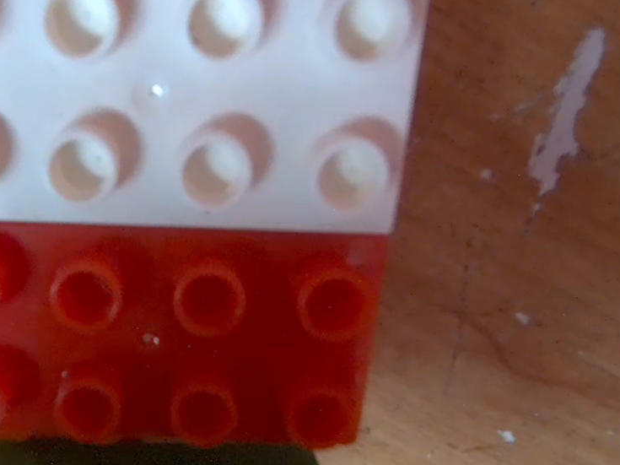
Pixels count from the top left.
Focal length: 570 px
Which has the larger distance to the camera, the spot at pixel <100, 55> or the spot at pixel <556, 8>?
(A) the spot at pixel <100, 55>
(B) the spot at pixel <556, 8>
(B)
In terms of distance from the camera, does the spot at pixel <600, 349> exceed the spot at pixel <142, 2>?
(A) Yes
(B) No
(A)
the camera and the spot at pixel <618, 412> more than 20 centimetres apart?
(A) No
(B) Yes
(A)
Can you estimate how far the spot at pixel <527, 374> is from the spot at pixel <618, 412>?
2.3 centimetres
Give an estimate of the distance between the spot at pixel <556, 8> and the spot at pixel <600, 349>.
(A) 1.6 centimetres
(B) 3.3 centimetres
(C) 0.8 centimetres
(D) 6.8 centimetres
(D)
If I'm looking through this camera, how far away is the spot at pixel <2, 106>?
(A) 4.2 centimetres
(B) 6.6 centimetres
(B)
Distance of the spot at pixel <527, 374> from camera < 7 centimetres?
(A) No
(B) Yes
(A)
